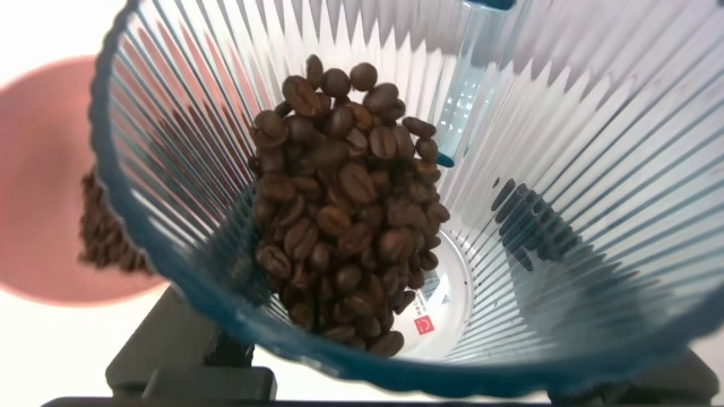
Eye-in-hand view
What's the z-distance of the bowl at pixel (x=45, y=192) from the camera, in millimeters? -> 222 mm
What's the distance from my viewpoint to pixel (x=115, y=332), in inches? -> 9.6 in
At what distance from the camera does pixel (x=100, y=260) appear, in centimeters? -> 22.3 cm
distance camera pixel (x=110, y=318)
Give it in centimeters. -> 24.7 cm
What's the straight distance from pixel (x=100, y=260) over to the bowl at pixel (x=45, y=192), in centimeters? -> 5.3 cm
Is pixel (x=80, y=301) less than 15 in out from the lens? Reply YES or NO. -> YES
